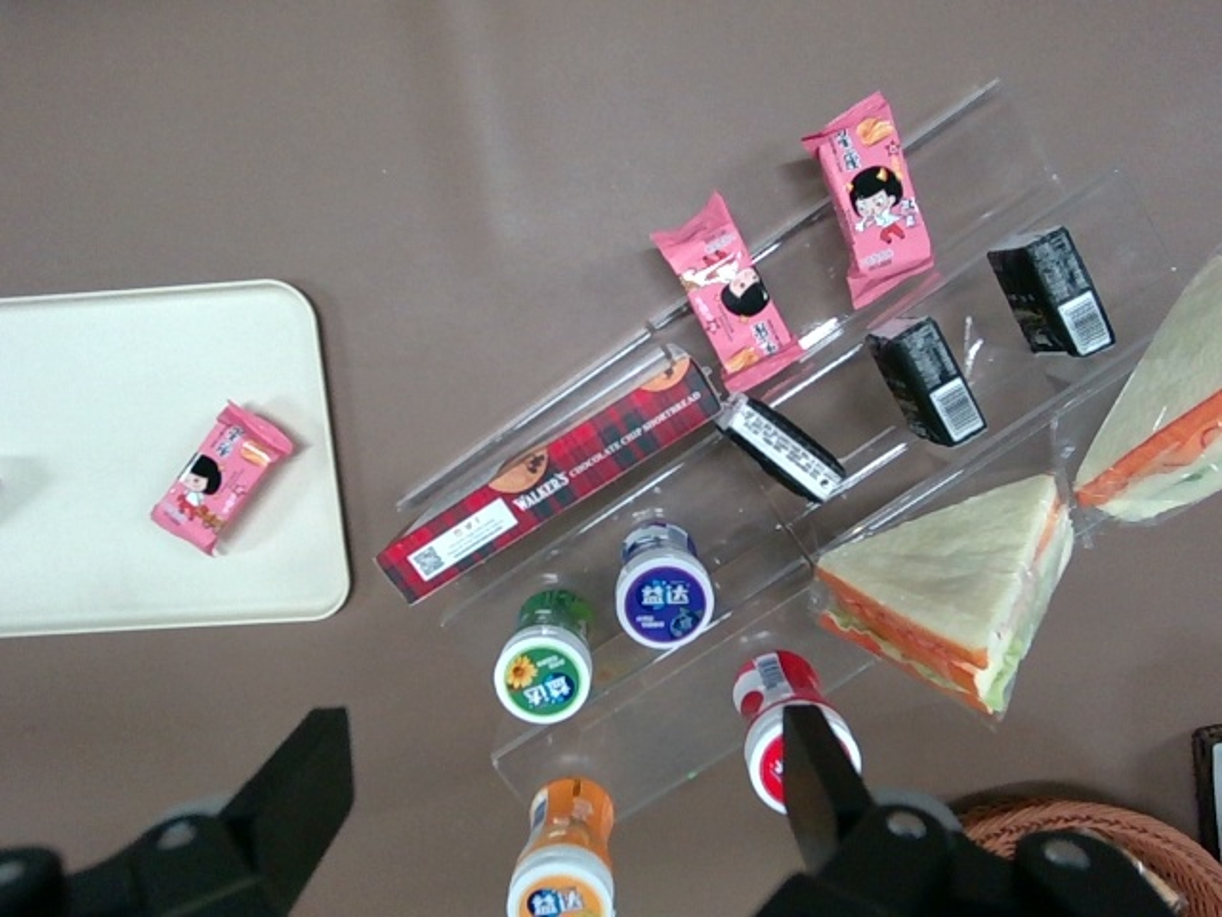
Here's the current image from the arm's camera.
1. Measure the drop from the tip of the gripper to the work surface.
The tips are 41.5 centimeters up.
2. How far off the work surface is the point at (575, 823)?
It's 18.9 centimeters up.
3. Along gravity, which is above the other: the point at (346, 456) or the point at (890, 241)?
The point at (890, 241) is higher.
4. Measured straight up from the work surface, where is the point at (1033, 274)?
Its height is 13.9 centimeters.
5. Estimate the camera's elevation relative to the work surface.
The camera is at 55.9 centimeters.
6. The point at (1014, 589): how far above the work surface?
It's 22.8 centimeters up.
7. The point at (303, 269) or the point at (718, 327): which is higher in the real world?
The point at (718, 327) is higher.
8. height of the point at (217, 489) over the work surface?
It's 3.8 centimeters up.
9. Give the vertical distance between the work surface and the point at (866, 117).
Its height is 6.2 centimeters.
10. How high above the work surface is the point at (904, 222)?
It's 6.6 centimeters up.
